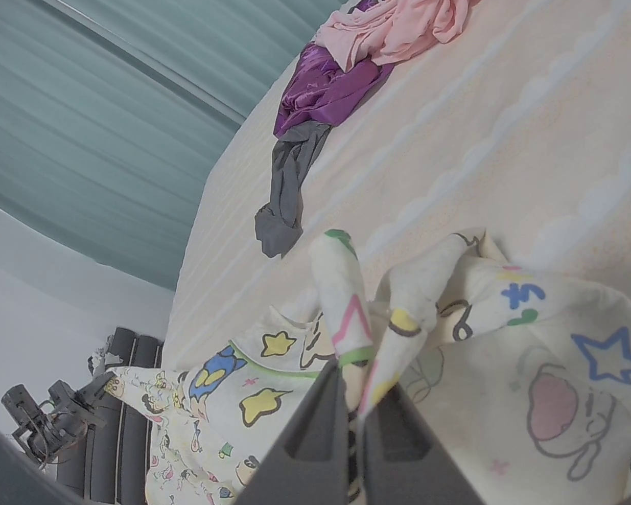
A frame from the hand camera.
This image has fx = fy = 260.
- What's the camera depth reading for the surface at (x=571, y=285)? No need to be exact. Use a full sentence.
- By my estimate, the surface at (x=571, y=285) is 8 cm from the camera.
- Find the distance between the surface at (x=574, y=312) and the camera. No need to be exact. Use a full sentence.
- The z-distance from the camera to the surface at (x=574, y=312) is 7 cm.
- How much is the distance from the surface at (x=574, y=312) to the surface at (x=587, y=229)? No need to be exact. Use a full sentence.
- The segment joining the surface at (x=574, y=312) and the surface at (x=587, y=229) has a length of 4 cm.
